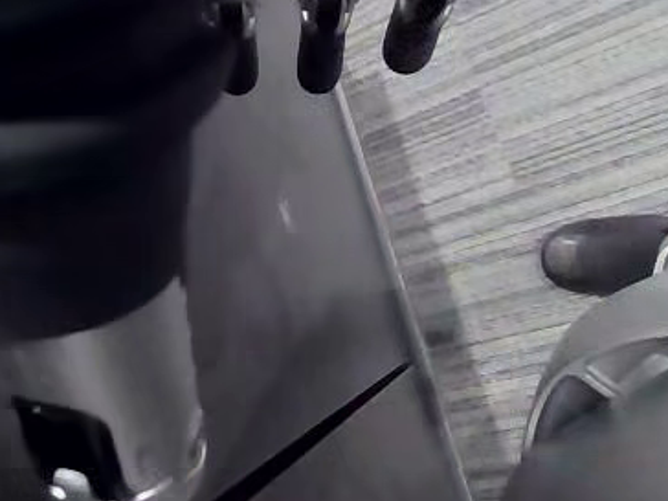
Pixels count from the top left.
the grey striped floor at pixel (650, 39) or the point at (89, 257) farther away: The grey striped floor at pixel (650, 39).
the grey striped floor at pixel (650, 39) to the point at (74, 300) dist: 27.3 in.
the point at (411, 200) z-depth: 27.1 in.
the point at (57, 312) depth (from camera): 2.6 in.
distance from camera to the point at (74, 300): 2.5 in.
